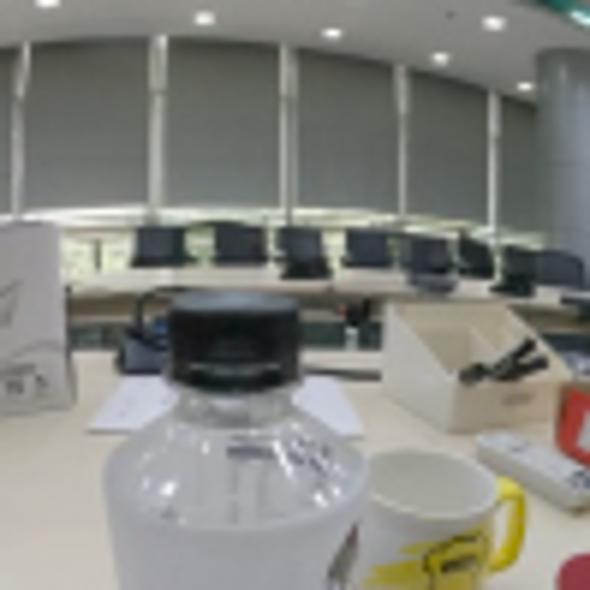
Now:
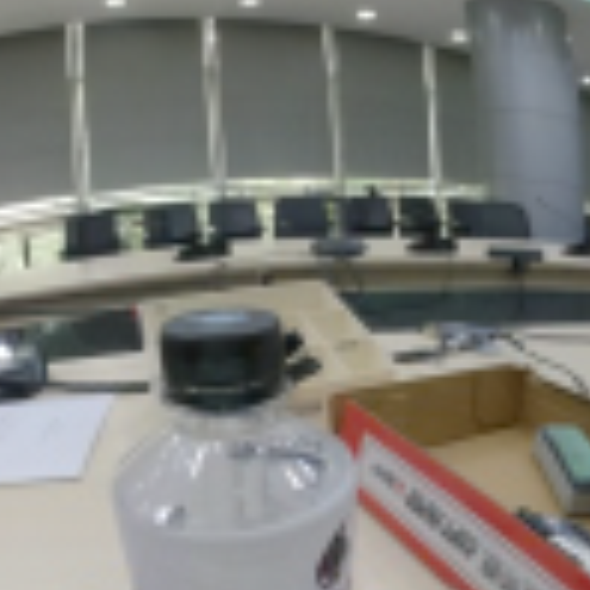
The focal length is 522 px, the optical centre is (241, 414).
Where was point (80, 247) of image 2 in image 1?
[148, 258]
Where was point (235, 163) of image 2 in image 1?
[304, 192]
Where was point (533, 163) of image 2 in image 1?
out of view
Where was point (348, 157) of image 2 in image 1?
[412, 196]
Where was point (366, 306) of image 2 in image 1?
hidden
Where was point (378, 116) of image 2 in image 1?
[443, 158]
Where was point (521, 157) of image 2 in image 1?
[580, 211]
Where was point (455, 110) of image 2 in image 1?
[516, 158]
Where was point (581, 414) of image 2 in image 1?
out of view
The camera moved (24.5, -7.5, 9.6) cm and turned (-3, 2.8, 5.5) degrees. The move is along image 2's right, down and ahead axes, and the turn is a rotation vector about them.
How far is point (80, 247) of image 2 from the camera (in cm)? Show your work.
Same point in image 1: (148, 258)
Lens distortion: too large to triangulate
Depth by eye ≈ 431.9 cm
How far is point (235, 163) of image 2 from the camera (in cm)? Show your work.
Same point in image 1: (304, 192)
Lens distortion: too large to triangulate
Depth by eye ≈ 492.2 cm
